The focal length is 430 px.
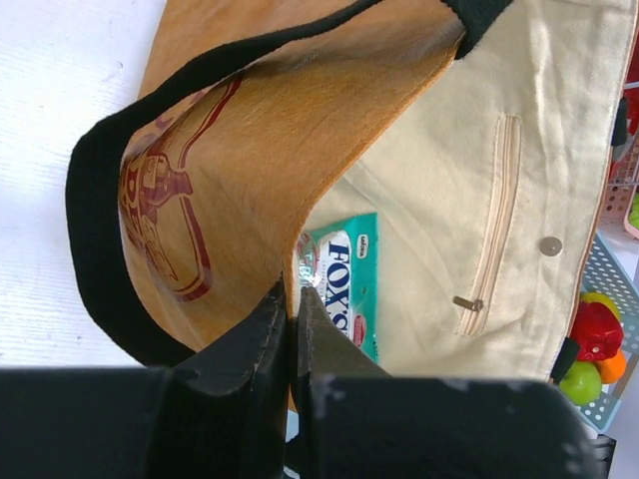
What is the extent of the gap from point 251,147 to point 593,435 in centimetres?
95.0

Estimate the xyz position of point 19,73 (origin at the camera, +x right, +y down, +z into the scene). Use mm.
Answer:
(-241, -133, 339)

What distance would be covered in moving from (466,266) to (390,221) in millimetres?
67

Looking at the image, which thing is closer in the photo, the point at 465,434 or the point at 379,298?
the point at 465,434

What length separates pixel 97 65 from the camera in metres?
0.364

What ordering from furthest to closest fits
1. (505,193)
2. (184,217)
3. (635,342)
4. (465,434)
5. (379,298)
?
(635,342)
(379,298)
(505,193)
(184,217)
(465,434)

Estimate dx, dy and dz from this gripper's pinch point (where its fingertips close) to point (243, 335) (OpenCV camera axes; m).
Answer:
(-0.009, 0.003, -0.054)

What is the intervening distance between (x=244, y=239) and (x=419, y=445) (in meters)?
0.130

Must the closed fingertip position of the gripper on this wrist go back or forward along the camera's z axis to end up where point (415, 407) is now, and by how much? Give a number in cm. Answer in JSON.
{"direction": "back", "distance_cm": 11.8}

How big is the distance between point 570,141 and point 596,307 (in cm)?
49.1

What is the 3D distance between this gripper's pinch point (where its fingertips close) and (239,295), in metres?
0.029

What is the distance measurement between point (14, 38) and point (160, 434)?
0.416 m

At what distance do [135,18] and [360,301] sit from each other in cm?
31.2

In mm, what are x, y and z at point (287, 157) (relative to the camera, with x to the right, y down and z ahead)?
(-11, -28, 146)

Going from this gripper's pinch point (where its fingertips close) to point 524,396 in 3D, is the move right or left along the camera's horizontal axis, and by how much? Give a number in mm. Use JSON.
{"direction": "right", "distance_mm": 23}

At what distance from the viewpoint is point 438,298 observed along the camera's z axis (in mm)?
333

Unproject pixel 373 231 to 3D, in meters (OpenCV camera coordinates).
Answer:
(0.043, -0.007, 0.349)

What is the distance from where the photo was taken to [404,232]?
1.121 feet

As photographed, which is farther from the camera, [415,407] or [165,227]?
[165,227]

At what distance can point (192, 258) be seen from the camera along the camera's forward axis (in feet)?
0.622

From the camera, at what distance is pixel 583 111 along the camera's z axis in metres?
0.265

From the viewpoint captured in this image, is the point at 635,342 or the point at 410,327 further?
the point at 635,342

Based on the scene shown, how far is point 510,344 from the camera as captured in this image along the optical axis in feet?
1.008

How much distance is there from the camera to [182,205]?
18.8cm

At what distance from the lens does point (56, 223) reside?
36.4 centimetres

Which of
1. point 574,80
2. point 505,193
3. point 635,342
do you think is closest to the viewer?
point 574,80

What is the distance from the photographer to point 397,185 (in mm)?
335
